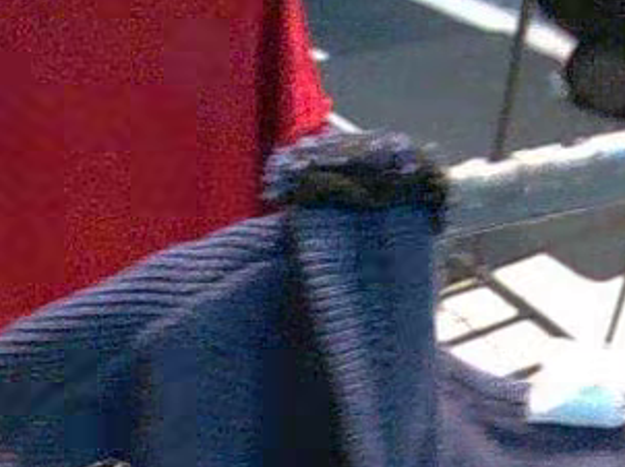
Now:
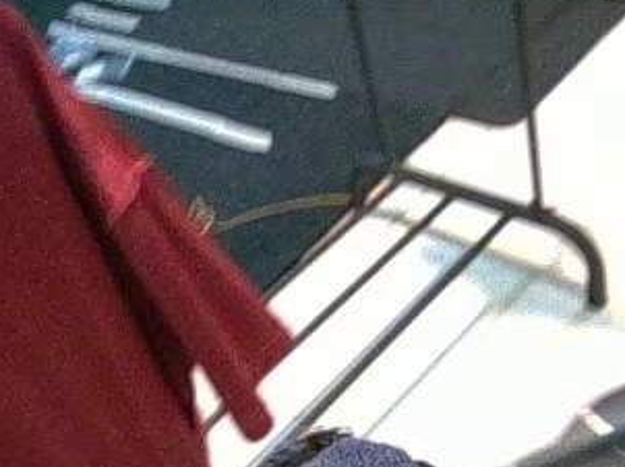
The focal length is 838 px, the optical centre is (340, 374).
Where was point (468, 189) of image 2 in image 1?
[543, 316]
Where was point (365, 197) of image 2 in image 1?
[442, 287]
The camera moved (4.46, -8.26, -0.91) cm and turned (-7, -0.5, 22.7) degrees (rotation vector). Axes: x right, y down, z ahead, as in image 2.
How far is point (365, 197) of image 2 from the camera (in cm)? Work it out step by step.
In image 1: (442, 287)
Lens distortion: small
Corrected for the turn = (442, 287) rotated by (7, 0.5, -22.7) degrees = (389, 149)
Shift in y = 149 − 197 = -48 px
Pixels from centre = 149 − 374 = -225 px
Depth = (focal length × move down − pixels from centre × move ahead) / shift = (838 × (-8.26) − (-225) × (-0.91)) / (-48) = (-6921.88 − 204.75) / (-48) = -7126.63 / (-48) = 148.5 cm
